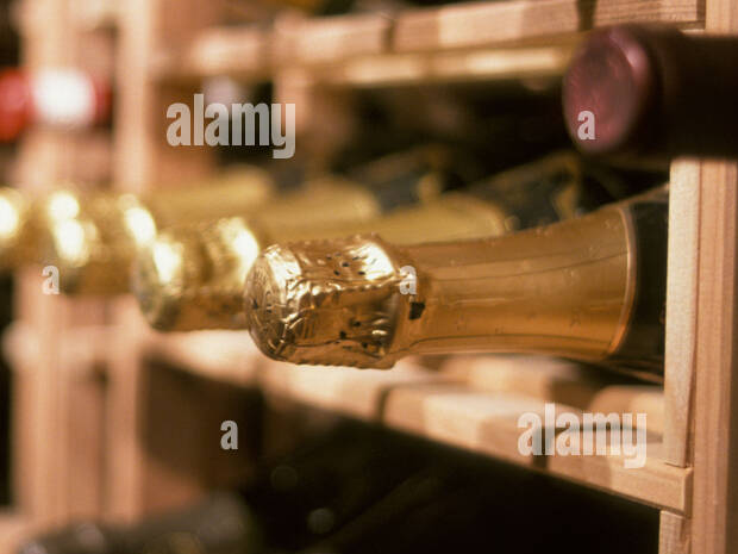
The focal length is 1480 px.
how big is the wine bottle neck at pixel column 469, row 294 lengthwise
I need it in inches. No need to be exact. 5 inches
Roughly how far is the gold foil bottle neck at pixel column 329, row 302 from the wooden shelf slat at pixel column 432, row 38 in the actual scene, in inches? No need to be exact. 5 inches
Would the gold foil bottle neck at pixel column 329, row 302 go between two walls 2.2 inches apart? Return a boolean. true
